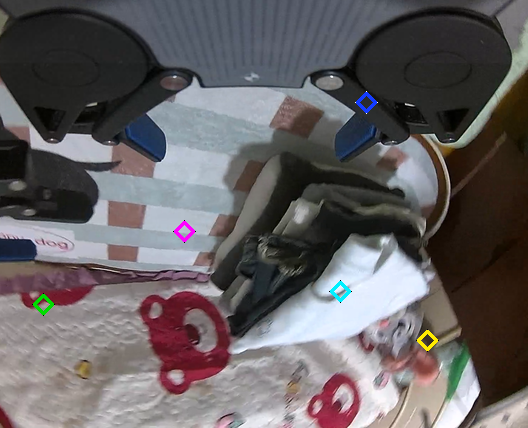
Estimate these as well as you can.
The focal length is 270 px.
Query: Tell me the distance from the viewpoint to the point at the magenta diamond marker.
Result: 49.7 centimeters.
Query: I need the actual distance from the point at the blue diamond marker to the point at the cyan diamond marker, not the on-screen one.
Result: 26.0 centimeters.
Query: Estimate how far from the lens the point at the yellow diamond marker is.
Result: 65.8 centimeters.
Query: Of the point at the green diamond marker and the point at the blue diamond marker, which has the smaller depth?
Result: The point at the blue diamond marker.
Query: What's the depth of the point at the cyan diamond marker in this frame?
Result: 29.5 centimeters.
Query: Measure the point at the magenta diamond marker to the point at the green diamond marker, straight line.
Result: 37.9 centimeters.
